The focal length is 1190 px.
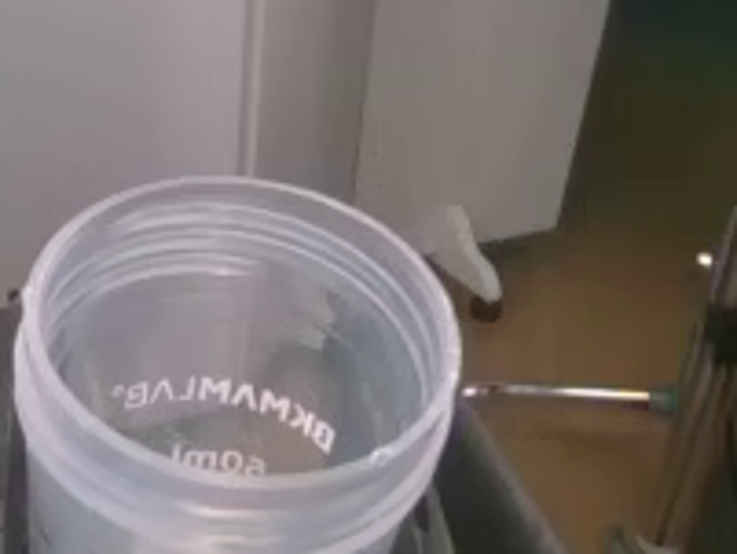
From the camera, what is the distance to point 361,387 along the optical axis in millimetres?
118

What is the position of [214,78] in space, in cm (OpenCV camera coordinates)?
(-17.1, -21.7, 133.3)

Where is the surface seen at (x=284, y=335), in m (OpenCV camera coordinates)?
(-0.009, 0.006, 0.121)

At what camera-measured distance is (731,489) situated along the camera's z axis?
4.454 feet

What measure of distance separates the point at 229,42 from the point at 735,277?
648 millimetres

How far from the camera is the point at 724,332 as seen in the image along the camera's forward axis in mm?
880

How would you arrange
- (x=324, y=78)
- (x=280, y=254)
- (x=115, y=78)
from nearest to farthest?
(x=280, y=254)
(x=115, y=78)
(x=324, y=78)

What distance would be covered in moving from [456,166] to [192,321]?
181.6 cm

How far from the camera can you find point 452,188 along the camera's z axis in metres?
1.944

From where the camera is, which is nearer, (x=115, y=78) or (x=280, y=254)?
(x=280, y=254)

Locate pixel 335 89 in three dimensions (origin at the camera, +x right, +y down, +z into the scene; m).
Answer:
(-0.051, -0.243, 1.629)

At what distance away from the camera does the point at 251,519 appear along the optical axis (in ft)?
0.301

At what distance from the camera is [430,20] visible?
5.799 feet

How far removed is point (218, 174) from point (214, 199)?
50.59 inches

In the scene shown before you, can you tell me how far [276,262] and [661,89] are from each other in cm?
270.2

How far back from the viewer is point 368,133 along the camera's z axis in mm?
1809

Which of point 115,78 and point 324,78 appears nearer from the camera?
point 115,78

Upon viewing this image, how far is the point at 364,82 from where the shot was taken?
175.6 cm

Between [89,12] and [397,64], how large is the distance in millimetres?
631

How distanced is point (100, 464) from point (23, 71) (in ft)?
3.940

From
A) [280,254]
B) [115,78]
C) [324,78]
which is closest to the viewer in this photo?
[280,254]

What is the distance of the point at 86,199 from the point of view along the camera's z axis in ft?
4.356
